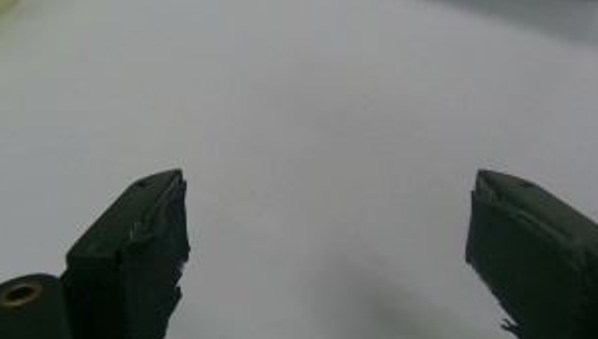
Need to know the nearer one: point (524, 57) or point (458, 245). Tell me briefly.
Pretty sure it's point (458, 245).
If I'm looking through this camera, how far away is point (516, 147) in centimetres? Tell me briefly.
The camera is 17.1cm from point (516, 147).
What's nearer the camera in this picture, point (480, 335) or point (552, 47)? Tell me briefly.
Point (480, 335) is the nearer one.
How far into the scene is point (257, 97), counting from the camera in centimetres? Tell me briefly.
It's roughly 19.3cm from the lens.
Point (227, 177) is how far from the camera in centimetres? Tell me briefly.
Roughly 17.0cm from the viewpoint.
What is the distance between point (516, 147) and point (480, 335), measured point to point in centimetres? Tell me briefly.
The distance is about 7.6cm.
